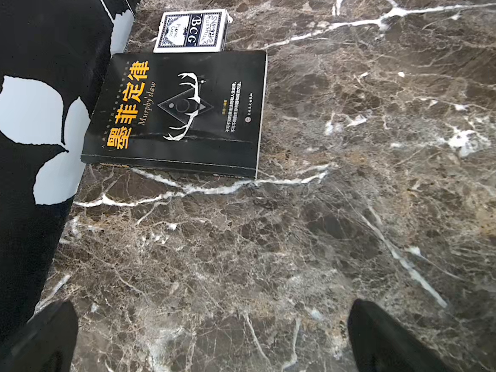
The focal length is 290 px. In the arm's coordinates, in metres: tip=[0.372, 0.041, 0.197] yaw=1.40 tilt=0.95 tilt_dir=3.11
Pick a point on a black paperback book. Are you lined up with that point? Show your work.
Black paperback book: at (176, 116)
Spot straight below the gripper: (250, 309)
Gap right in the picture ≈ -0.072 m
Gap up in the picture ≈ 0.187 m
Picture right, in the arm's axes = (cos(yaw), sin(yaw)) = (cos(1.40), sin(1.40)) = (0.170, 0.985)
Picture up, in the arm's axes = (-sin(yaw), cos(yaw)) = (-0.985, 0.170)
Move = gap right × picture right + gap up × picture up = -0.072 × (0.170, 0.985) + 0.187 × (-0.985, 0.170) = (-0.196, -0.039) m
Target = tip + move = (0.372, 0.041) + (-0.196, -0.039) = (0.176, 0.002) m
Length of the move = √((-0.196)² + (-0.039)²) = 0.200 m
Lined up (within 0.02 m)? 0.200 ≥ 0.02, so no
